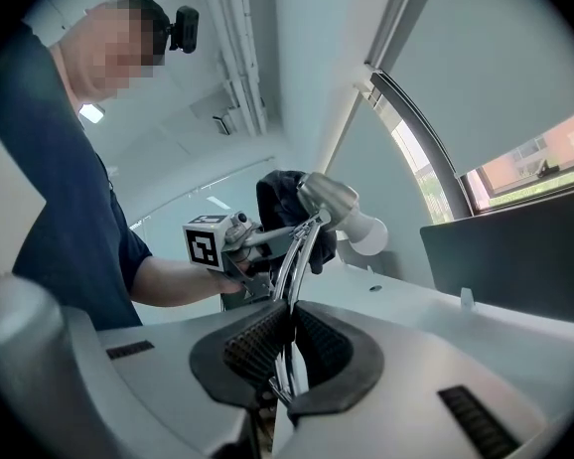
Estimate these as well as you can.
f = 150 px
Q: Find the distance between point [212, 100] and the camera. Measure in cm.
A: 200.9 cm
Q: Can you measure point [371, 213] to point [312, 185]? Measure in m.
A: 1.012 m
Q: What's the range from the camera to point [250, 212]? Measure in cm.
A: 204.4 cm
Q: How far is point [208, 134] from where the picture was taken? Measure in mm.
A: 2148 mm
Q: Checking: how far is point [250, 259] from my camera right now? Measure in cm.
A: 21.2 cm
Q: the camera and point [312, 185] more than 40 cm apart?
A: nope
